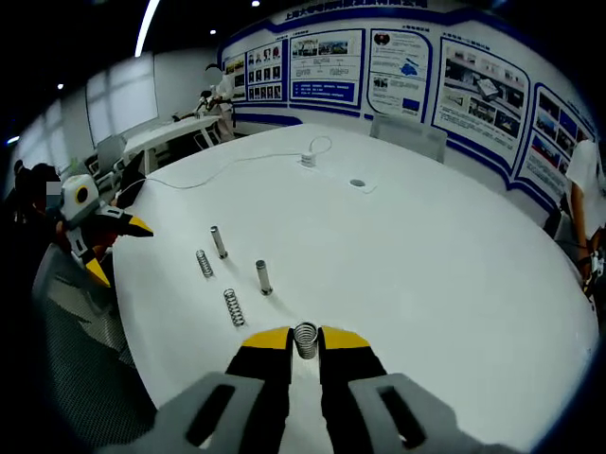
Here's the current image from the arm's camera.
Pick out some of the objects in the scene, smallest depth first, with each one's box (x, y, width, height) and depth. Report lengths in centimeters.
1. silver metal pin: [256, 260, 17, 35]; 25.1 cm
2. white desk: [114, 125, 483, 328]; 25.3 cm
3. silver metal pin: [210, 226, 18, 33]; 29.8 cm
4. white chair: [370, 114, 77, 50]; 84.2 cm
5. white desk: [123, 115, 97, 60]; 140.5 cm

